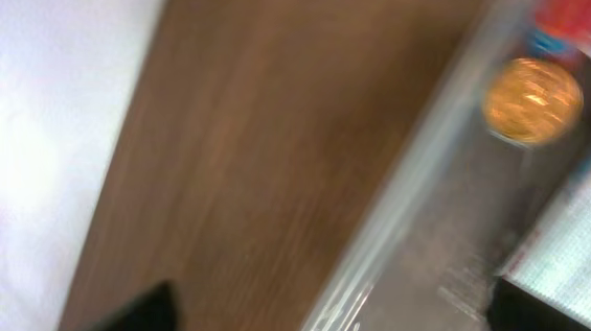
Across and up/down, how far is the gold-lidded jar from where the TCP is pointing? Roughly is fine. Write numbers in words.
Right ten centimetres, up three centimetres.

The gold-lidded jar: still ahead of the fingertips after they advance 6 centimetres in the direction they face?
Yep.

